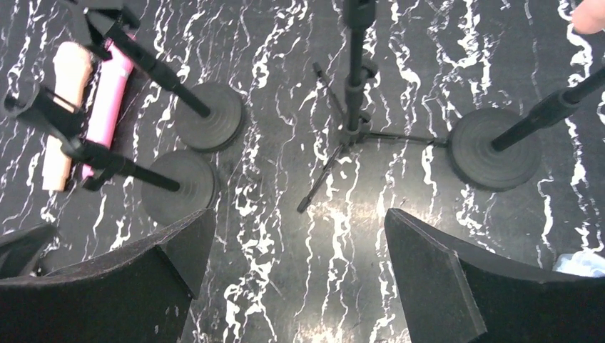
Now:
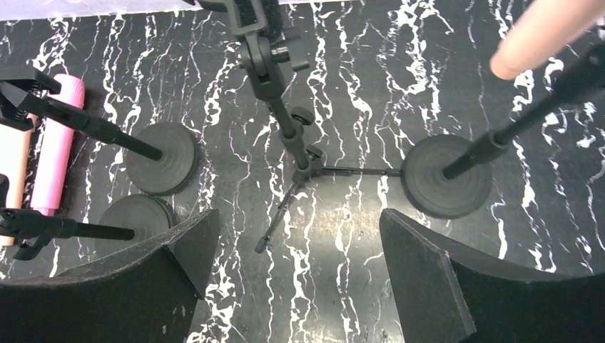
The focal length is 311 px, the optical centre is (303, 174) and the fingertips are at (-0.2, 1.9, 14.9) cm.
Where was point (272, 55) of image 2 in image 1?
out of view
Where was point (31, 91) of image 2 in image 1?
[115, 22]
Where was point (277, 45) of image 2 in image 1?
out of view
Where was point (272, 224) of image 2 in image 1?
[314, 186]
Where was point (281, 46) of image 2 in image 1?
out of view
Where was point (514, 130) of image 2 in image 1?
[585, 89]
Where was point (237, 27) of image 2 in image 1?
out of view
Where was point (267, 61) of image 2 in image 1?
out of view
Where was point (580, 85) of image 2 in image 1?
out of view
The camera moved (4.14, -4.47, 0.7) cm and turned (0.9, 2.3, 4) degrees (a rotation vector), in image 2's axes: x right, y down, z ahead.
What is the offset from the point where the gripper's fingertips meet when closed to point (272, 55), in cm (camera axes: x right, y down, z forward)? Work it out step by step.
In image 1: out of view, so can't triangulate
Estimated depth ≈ 16.4 cm
Right of the camera = (x - centre x) · depth / focal length = (272 - 303) · 16.4 / 311 = -1.6 cm
Down from the camera = (y - centre y) · depth / focal length = (55 - 174) · 16.4 / 311 = -6.3 cm
From the fingertips = (right, down, depth) - fingertips = (-1.6, -6.3, 16.4) - (-0.2, 1.9, 14.9) = (-1.4, -8.2, 1.5) cm
Would the fingertips close on that exact spot? no
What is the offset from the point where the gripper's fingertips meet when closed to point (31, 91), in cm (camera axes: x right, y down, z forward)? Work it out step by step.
In image 1: (115, 22)
Lens distortion: small
Corrected for the turn = (115, 22) rotated by (-0.9, -2.3, -4) degrees = (89, 38)
Shift in x = 89 - 31 = 58 px
Pixels from centre = 89 - 303 = -214 px
Depth = (focal length · move right - pixels from centre · move ahead) / shift = (311 · 4.14 - (-214) · 0.7) / 58 = (1287.54 - (-149.8)) / 58 = 1437.34 / 58 = 24.8 cm
Right of the camera ≈ -22.0 cm
Down from the camera ≈ -6.8 cm
From the fingertips = (right, down, depth) - fingertips = (-22.0, -6.8, 24.8) - (-0.2, 1.9, 14.9) = (-21.8, -8.7, 9.9) cm
Would the fingertips close on that exact spot? no
